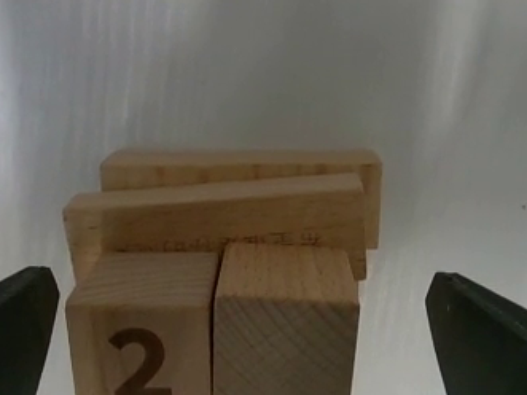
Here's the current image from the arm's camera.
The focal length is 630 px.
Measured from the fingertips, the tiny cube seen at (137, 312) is 2.8 centimetres away.
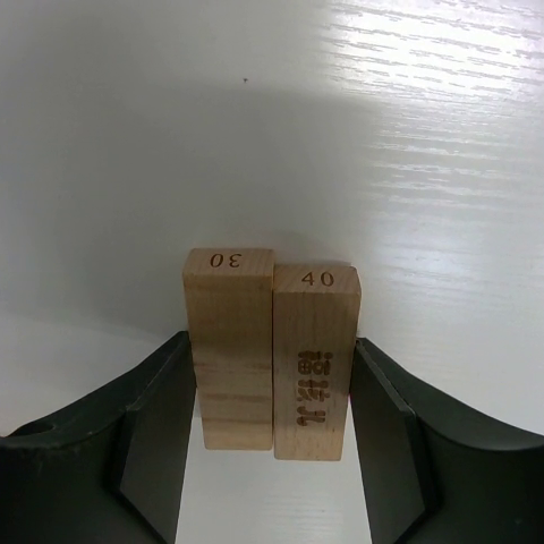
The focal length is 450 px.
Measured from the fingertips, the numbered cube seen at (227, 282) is 3.9 centimetres away.
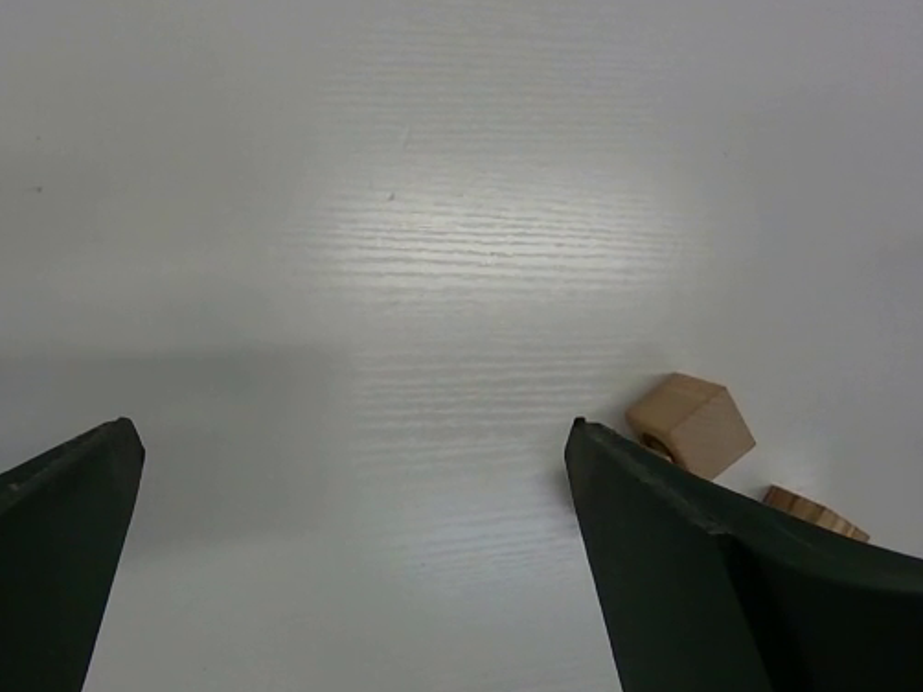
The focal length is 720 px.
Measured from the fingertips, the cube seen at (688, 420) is 17.1 centimetres away.
